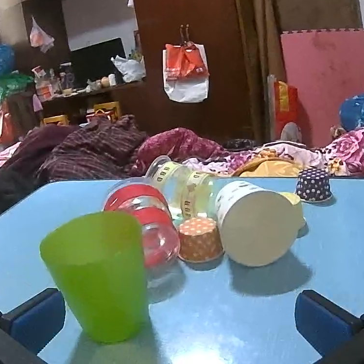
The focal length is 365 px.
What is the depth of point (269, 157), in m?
1.251
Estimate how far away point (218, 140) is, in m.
2.626
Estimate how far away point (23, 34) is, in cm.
292.4
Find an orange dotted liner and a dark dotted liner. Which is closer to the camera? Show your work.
Orange dotted liner: pixel (200, 240), depth ≈ 33.4 cm
Dark dotted liner: pixel (314, 184), depth ≈ 40.9 cm
Depths: 33.4 < 40.9
Closer to the camera: orange dotted liner
